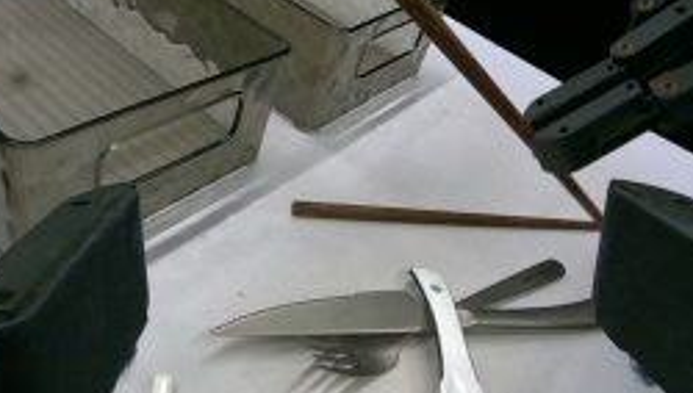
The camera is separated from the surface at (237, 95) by 287 mm.
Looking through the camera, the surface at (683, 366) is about 82 mm away.
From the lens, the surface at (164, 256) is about 285 mm away.
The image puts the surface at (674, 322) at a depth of 83 mm.
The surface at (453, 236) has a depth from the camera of 358 mm.
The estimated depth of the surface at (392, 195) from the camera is 369 mm.
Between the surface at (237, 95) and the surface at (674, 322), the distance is 235 mm.
